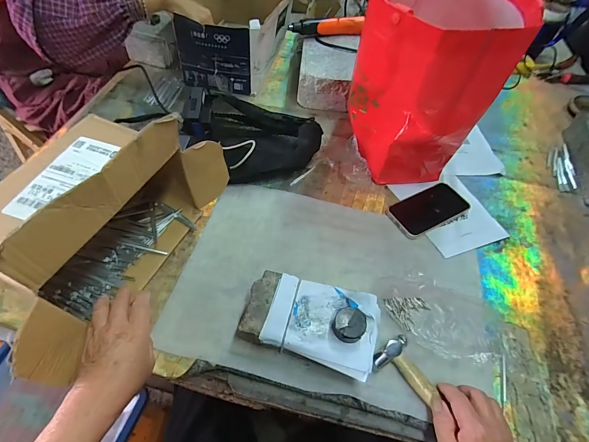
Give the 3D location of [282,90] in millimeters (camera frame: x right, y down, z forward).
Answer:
(-28, -303, 745)

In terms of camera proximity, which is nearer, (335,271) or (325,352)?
(325,352)

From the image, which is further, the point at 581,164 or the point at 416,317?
the point at 581,164

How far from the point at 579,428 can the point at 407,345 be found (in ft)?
0.69

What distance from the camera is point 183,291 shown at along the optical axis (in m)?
0.45

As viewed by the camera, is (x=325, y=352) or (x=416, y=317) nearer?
(x=325, y=352)

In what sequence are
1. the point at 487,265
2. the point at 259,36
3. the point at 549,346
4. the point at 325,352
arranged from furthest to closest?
the point at 259,36
the point at 487,265
the point at 549,346
the point at 325,352

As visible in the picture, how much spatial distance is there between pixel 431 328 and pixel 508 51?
1.218 feet

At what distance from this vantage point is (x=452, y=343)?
0.43 m

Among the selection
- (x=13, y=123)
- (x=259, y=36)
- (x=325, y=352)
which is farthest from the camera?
(x=13, y=123)

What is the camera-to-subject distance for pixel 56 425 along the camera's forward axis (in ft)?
0.92

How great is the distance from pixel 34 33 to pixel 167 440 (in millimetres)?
712

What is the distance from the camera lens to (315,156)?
0.60m

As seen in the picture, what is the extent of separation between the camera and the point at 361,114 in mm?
588

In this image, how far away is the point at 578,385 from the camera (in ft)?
1.35

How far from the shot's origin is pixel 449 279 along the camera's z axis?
0.49 meters

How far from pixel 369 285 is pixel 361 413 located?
0.17 meters

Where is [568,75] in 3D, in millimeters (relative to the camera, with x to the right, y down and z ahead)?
(726, -385, 849)

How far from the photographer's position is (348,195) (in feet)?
1.92

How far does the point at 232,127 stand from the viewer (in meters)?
0.68

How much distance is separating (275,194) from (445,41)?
12.92 inches

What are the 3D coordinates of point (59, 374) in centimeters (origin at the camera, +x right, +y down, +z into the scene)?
(-24.3, 15.9, 33.1)

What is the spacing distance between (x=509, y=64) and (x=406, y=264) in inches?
12.00
